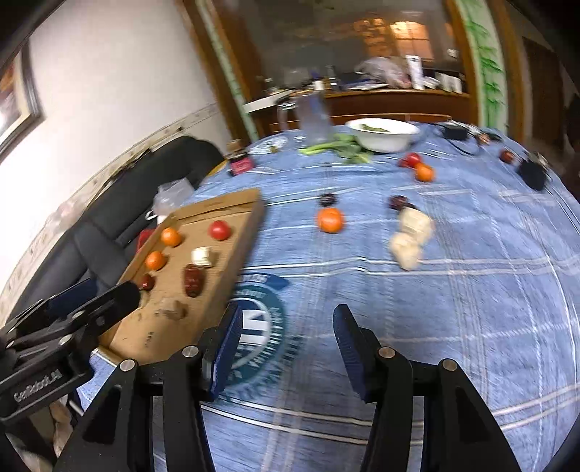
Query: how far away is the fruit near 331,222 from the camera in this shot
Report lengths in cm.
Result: Approx. 26.1cm.
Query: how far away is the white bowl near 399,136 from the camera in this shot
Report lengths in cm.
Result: Approx. 34.5cm.
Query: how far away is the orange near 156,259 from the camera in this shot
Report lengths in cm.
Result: Approx. 31.3cm.
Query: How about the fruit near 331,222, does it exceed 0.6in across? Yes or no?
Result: Yes.
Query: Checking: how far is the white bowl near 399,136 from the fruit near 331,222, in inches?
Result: Approx. 10.2in.
